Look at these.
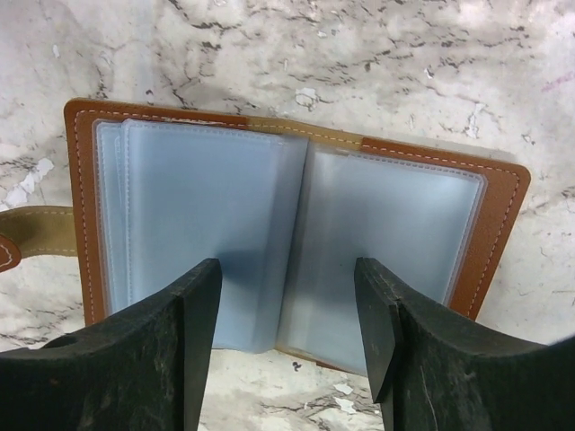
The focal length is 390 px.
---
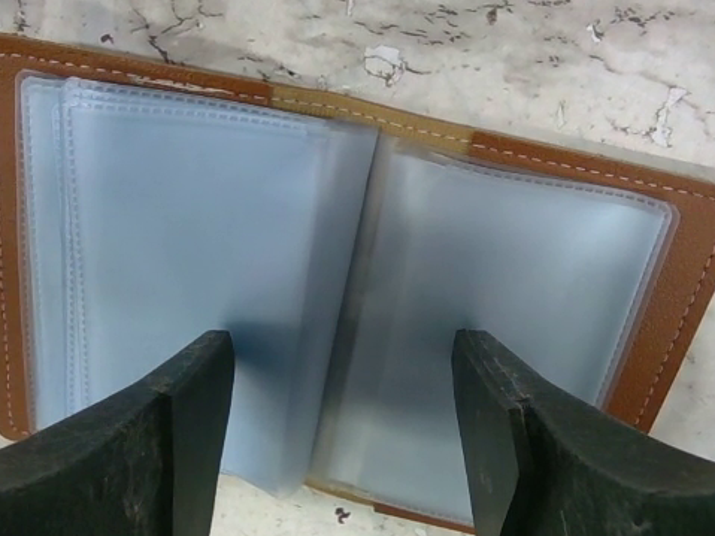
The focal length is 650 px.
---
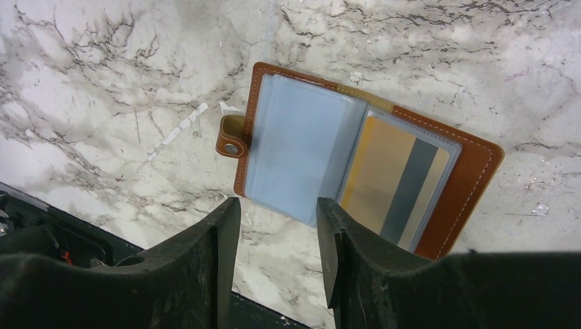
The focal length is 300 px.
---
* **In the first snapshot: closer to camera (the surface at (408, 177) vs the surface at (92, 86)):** surface at (408, 177)
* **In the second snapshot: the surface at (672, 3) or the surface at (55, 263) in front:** surface at (672, 3)
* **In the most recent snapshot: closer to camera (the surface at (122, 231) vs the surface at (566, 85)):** surface at (566, 85)
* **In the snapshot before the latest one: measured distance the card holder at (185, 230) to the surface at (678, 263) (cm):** 10.5
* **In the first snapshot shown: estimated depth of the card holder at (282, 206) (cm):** 13.6
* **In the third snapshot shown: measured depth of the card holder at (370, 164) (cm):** 17.3
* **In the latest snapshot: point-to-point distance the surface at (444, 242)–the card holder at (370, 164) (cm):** 5.6
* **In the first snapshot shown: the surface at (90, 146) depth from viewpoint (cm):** 13.3
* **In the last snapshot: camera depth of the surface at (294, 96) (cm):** 18.7
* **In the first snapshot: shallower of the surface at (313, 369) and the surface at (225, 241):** surface at (225, 241)
